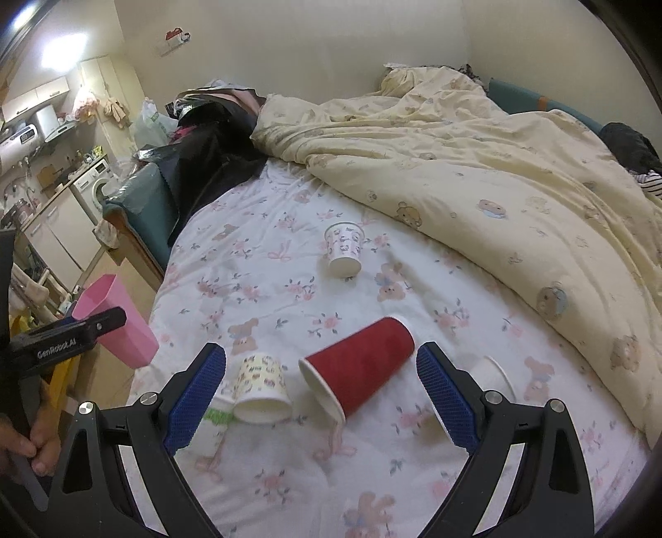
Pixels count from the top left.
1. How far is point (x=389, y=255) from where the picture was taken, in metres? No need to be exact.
It's roughly 0.42 metres from the lens.
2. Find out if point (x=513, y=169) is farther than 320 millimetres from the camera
yes
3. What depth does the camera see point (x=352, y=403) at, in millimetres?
232 millimetres.
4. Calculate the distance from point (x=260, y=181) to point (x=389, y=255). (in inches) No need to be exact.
It's about 20 inches.
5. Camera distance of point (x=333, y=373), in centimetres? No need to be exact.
The depth is 23 centimetres.
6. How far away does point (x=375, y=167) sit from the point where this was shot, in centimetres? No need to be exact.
Depth: 49 centimetres.
